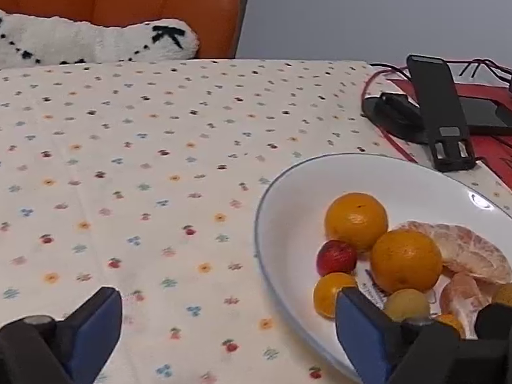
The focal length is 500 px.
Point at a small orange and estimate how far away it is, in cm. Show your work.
Location: (355, 218)
Endpoints: (328, 207), (384, 233)
Apparent span = √((384 - 328)² + (233 - 207)²) = 62 px
Real span ≈ 3.8 cm
Distance = focal length · real span / apparent span = 500 · 3.8 / 62 = 30.6 cm
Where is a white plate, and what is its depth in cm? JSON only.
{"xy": [411, 191], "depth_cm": 34.5}
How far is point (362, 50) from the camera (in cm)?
131.1
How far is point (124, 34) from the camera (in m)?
0.70
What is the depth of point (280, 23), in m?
1.66
